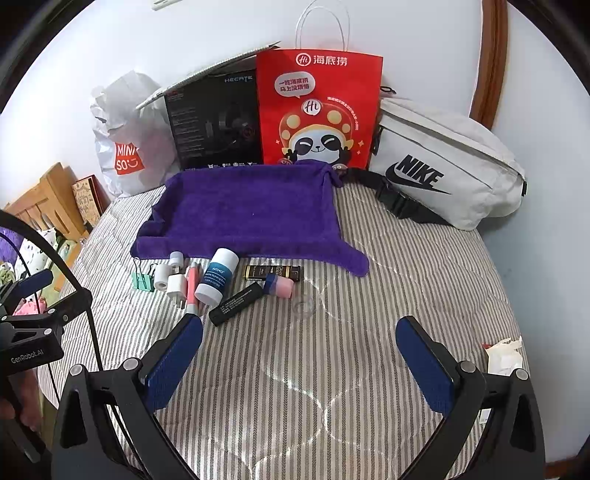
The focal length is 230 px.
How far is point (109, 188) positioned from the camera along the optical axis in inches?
17.25

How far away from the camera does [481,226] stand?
0.397m

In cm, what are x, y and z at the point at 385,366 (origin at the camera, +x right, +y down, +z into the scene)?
(10.2, 13.7, 23.2)

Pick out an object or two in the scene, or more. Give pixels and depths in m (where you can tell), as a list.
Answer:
- dark gold-lettered box [277,270]
- black stick [236,304]: 0.277 m
- grey Nike waist bag [443,163]: 0.330 m
- red panda paper bag [319,111]: 0.373 m

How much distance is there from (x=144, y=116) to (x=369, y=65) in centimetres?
46.6

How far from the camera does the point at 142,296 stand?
29.0cm

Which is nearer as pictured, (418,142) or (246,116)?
(418,142)

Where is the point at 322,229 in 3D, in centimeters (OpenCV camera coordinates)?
(3.7, -3.5, 36.6)

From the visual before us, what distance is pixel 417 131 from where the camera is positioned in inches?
13.39

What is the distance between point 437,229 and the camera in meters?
0.379

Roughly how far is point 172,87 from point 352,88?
0.323m

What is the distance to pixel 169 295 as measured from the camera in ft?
0.893

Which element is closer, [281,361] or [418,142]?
[281,361]

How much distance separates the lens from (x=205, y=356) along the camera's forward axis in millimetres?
239

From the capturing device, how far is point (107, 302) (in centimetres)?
27.7

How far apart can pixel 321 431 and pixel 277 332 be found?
0.433ft

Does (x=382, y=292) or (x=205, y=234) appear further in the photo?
(x=205, y=234)

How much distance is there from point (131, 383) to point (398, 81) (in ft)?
1.982
